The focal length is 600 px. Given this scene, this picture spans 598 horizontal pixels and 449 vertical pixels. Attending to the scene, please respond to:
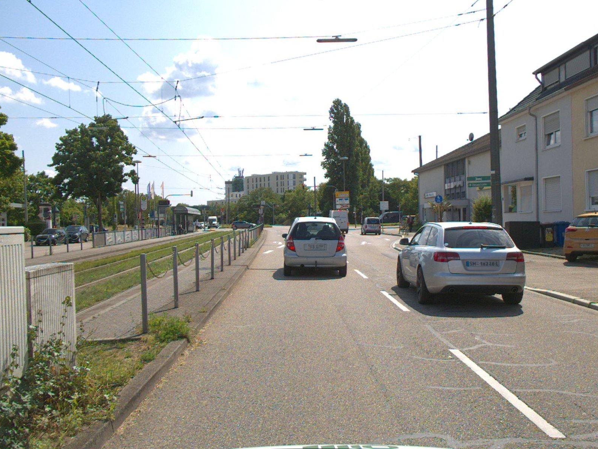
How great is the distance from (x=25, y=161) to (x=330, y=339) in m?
41.9

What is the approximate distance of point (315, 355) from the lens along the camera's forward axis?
6851 millimetres

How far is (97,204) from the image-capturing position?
72473mm

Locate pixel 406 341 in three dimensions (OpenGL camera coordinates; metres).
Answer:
(1.35, -1.40, -7.56)

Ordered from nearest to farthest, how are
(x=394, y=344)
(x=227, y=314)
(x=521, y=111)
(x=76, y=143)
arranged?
(x=394, y=344)
(x=227, y=314)
(x=521, y=111)
(x=76, y=143)

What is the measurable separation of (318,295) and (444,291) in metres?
2.98

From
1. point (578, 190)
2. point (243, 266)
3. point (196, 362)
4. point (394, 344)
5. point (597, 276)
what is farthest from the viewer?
point (578, 190)

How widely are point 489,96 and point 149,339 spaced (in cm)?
2167

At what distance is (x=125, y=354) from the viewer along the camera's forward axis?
21.6 ft

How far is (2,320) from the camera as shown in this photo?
3.85 metres

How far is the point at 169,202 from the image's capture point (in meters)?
57.0

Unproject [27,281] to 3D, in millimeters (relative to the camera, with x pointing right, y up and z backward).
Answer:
(-1893, -379, -4279)

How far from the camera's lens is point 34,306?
14.3 feet

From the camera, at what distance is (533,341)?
298 inches

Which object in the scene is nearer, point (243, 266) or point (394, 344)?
point (394, 344)

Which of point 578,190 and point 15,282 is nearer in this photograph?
point 15,282

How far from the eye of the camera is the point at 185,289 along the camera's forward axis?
12.1m

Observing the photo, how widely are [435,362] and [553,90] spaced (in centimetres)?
2671

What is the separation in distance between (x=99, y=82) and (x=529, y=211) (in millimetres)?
21817

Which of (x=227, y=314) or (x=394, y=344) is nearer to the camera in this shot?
(x=394, y=344)

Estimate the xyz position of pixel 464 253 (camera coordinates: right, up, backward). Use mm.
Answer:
(2728, -457, -9891)

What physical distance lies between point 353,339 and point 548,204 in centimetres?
2465

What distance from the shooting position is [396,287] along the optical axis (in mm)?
13803
